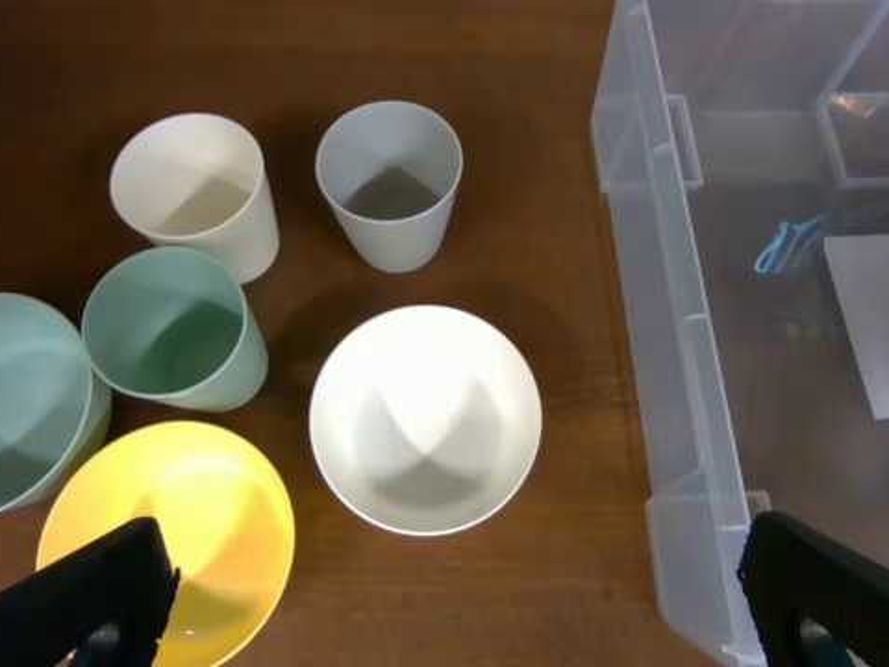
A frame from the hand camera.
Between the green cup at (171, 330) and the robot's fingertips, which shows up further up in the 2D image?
the green cup at (171, 330)

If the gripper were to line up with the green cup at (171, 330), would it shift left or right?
left

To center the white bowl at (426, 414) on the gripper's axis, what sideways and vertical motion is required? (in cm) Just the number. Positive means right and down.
[-2.1, 12.7]

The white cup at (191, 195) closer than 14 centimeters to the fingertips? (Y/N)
N

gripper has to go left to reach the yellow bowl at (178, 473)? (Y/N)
Y

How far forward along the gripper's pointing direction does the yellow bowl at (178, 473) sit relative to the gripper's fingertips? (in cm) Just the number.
19.5

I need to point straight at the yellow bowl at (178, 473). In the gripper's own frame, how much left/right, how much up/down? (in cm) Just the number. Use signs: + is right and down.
[-15.8, 14.4]

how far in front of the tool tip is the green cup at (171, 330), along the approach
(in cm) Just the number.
24.2

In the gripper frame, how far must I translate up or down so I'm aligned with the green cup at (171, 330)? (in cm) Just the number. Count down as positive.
7.8

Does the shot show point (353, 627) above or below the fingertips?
below

